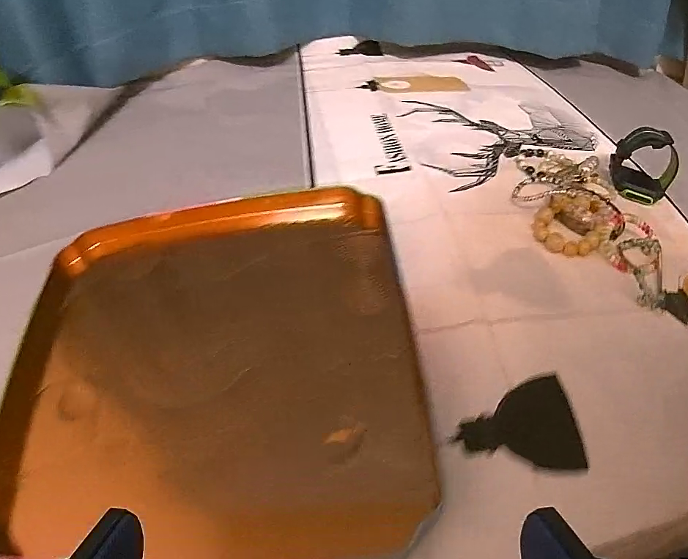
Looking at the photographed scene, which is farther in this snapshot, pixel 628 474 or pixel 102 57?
pixel 102 57

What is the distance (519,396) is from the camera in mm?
212

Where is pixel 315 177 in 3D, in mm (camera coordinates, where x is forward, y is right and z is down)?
(370, -23, -86)

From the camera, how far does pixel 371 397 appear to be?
0.22 m

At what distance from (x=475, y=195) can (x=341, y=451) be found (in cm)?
22.7

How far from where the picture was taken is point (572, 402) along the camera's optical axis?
8.14 inches

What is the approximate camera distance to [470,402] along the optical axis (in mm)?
212

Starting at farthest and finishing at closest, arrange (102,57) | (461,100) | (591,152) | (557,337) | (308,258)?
(102,57)
(461,100)
(591,152)
(308,258)
(557,337)

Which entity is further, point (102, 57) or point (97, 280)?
point (102, 57)

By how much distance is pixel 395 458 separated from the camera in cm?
19.3

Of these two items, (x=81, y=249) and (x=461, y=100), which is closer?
(x=81, y=249)

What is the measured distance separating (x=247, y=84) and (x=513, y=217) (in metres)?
0.42

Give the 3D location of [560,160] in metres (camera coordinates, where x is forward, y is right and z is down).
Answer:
(0.374, 0.196, -0.119)

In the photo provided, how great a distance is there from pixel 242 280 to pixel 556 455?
0.21 metres

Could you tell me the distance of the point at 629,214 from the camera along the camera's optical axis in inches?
12.69

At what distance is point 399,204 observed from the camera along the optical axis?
1.092 ft

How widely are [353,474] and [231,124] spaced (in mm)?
407

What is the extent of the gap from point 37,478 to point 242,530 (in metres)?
0.13

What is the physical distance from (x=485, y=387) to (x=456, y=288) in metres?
0.07

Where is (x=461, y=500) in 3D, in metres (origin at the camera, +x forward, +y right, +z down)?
(0.177, 0.053, 0.095)

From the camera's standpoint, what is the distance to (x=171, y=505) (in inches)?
7.22

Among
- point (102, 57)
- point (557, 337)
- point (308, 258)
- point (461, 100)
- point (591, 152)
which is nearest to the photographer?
point (557, 337)

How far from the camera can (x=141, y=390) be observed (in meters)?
0.23
